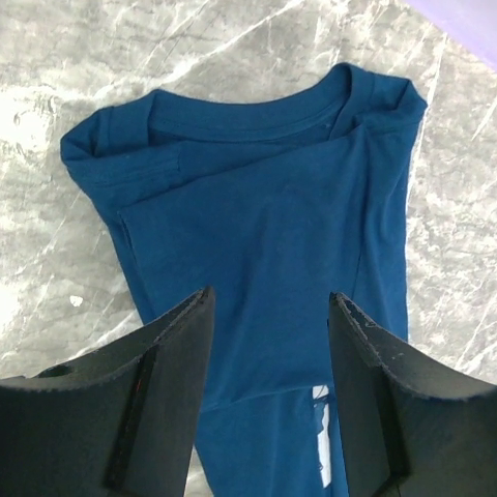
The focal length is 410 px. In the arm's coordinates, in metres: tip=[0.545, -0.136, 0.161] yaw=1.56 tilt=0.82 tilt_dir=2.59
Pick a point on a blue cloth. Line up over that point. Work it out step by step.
Blue cloth: pixel (270, 202)
Spot straight below the gripper: (181, 240)
Gap right in the image ≈ 0.064 m
Gap up in the image ≈ 0.022 m
Image right, in the arm's axes = (cos(yaw), sin(yaw)) = (cos(1.56), sin(1.56)) = (0.011, 1.000)
Image up, in the arm's axes = (-sin(yaw), cos(yaw)) = (-1.000, 0.011)
Move = gap right · image right + gap up · image up = 0.064 · (0.011, 1.000) + 0.022 · (-1.000, 0.011) = (-0.021, 0.064) m
Goal = tip + move = (0.545, -0.136) + (-0.021, 0.064) = (0.524, -0.072) m
Length of the move = √((-0.021)² + 0.064²) = 0.067 m
Already lined up (within 0.02 m)? 0.067 ≥ 0.02, so no
